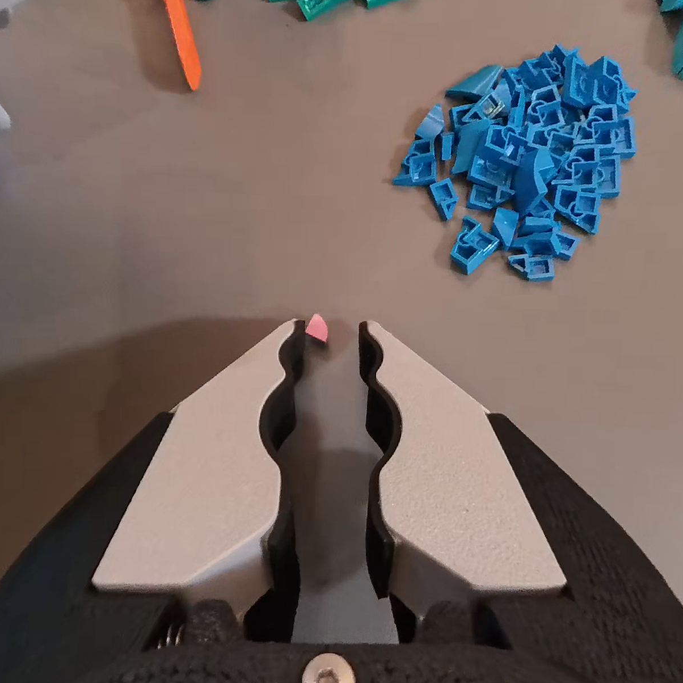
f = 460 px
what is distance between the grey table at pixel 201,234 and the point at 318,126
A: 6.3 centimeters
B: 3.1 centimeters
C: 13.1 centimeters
A: 6.3 centimeters
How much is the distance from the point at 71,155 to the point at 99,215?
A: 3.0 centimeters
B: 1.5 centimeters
A: 3.0 centimeters
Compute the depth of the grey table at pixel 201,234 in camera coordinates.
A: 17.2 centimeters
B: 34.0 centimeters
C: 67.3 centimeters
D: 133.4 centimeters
A: 17.2 centimeters
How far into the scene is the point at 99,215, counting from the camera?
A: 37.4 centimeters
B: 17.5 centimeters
B: 17.5 centimeters
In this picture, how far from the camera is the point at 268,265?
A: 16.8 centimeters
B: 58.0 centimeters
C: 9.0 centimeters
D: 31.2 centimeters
A: 16.8 centimeters
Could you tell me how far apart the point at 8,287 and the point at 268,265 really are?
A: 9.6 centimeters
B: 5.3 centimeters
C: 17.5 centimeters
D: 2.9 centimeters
A: 9.6 centimeters
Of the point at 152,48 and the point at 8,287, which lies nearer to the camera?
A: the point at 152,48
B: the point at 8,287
B: the point at 8,287
